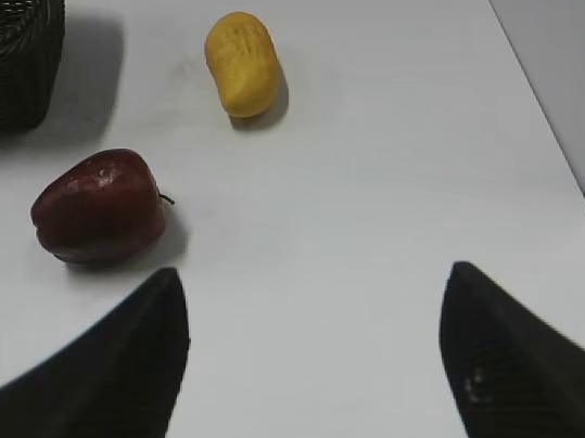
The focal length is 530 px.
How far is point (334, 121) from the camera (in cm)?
46.6
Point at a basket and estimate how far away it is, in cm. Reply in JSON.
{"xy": [16, 43], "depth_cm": 36.8}
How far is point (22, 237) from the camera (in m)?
0.392
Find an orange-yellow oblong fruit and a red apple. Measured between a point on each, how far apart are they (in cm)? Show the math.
Orange-yellow oblong fruit: pixel (242, 62), depth: about 44.1 cm
Red apple: pixel (97, 207), depth: about 33.4 cm
Offset in the image plane: about 14.0 cm
Depth offset = 44.1 - 33.4 = 10.7 cm
Total distance = sqrt(offset in the image plane^2 + depth offset^2) = sqrt(14.0^2 + 10.7^2) = 17.6 cm
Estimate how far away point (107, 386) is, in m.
0.076
